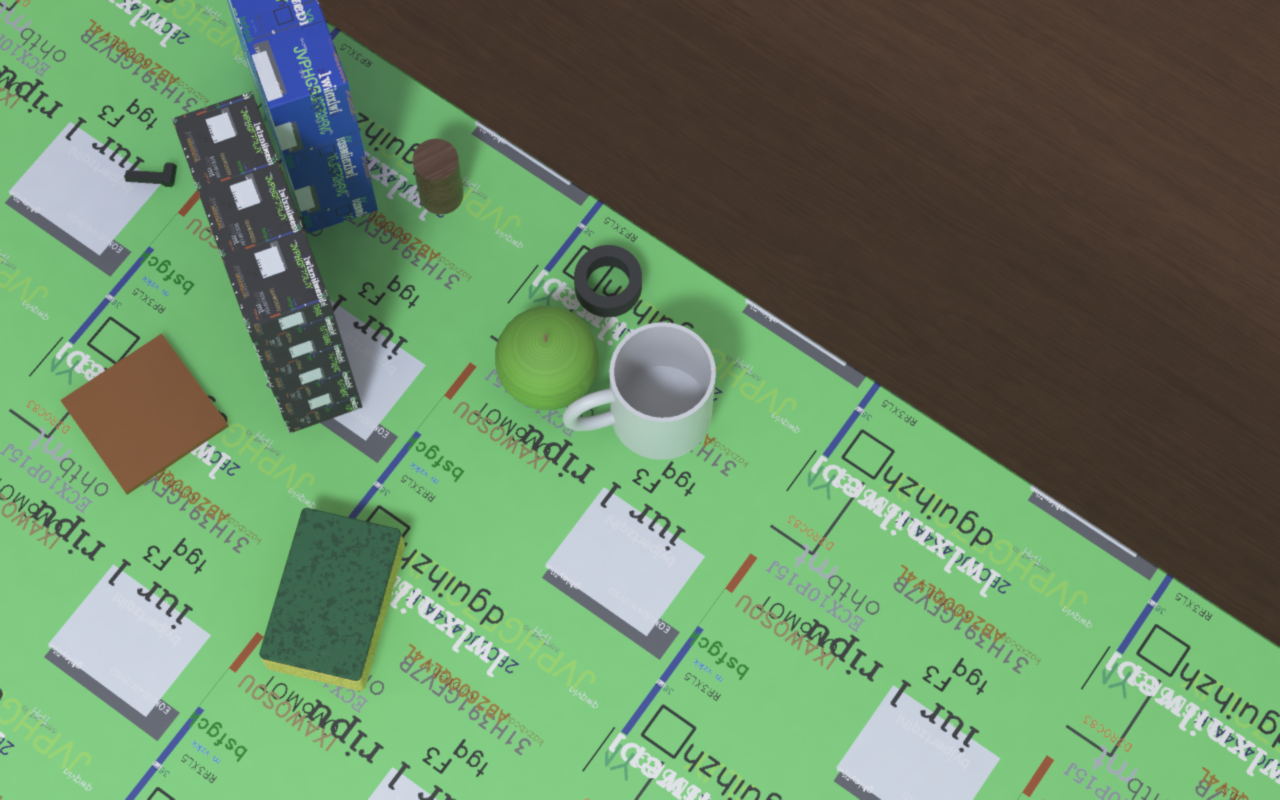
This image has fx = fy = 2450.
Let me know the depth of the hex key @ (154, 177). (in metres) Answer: I'd estimate 1.83 m.
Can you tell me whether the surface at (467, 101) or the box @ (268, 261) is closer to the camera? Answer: The box @ (268, 261), it seems.
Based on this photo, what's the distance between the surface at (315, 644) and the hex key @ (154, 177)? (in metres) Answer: Roughly 0.39 m in a straight line.
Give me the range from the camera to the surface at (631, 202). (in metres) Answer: Around 2.76 m.
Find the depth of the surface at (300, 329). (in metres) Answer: 1.61 m.
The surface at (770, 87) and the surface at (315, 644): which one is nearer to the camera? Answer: The nearer one is the surface at (315, 644).
